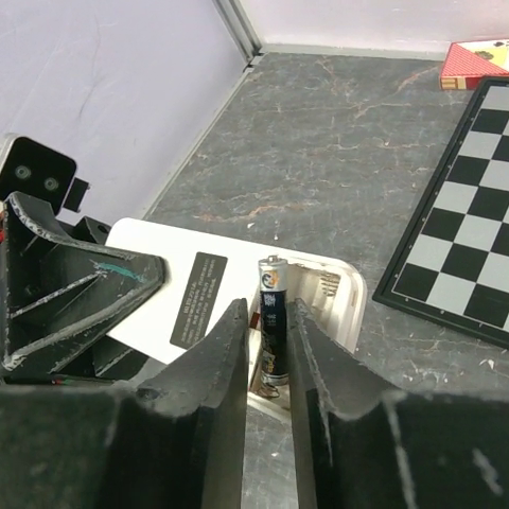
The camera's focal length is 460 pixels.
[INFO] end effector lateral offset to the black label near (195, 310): 2.7 cm to the left
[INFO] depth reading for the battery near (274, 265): 13.5 cm
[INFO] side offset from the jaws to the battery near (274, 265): 0.2 cm to the right
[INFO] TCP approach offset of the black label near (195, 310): 1.1 cm
